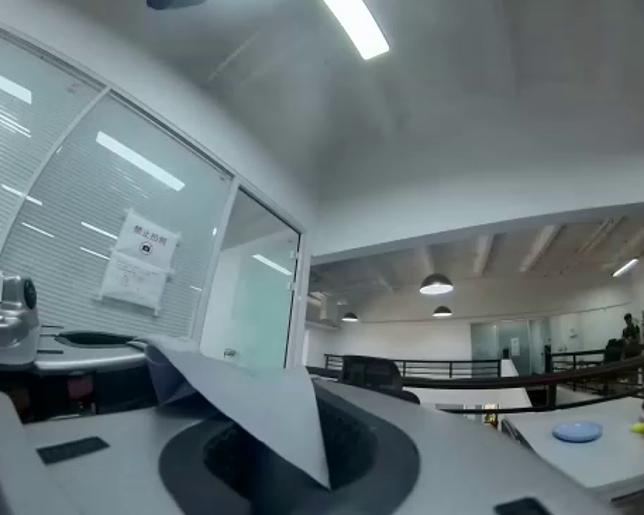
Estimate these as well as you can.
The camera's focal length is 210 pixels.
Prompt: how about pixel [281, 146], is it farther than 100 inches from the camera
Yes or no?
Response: No.

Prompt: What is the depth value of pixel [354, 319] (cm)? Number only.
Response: 625.5

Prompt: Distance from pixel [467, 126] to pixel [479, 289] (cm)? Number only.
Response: 504.0

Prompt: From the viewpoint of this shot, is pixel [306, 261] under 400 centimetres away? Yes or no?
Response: Yes.

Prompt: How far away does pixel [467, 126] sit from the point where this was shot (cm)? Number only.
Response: 175.3

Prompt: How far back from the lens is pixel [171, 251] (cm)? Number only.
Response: 98.3

